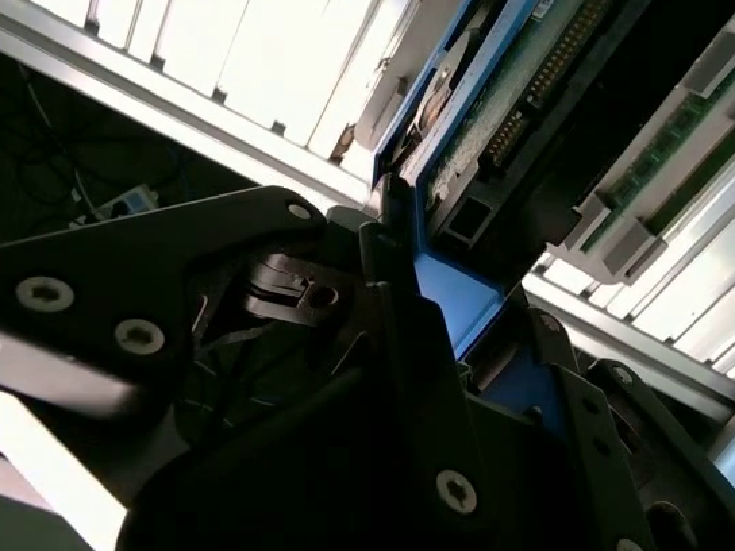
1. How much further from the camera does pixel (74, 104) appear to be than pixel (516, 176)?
106.9 centimeters
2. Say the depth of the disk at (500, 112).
12.0 centimeters
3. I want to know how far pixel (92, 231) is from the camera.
8.1 centimeters
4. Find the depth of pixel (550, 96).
11.0 centimeters
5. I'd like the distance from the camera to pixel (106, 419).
6.7 centimeters
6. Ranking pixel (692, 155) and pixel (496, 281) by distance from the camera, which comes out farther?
pixel (692, 155)
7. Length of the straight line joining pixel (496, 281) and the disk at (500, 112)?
4.0 centimeters
